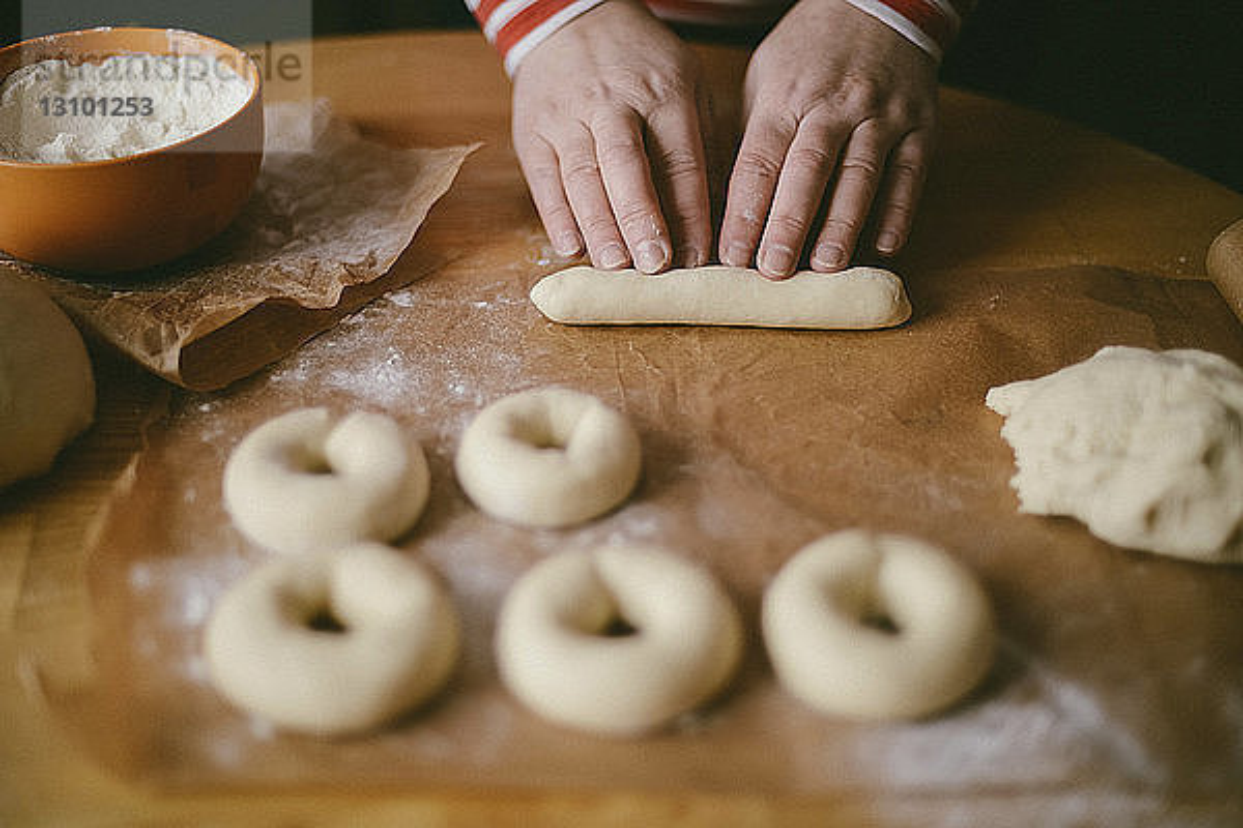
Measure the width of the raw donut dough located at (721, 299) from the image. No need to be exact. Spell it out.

Three centimetres

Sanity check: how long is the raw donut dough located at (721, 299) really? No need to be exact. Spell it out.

Eighteen centimetres

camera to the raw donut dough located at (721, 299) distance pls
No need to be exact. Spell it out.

Seventy-one centimetres

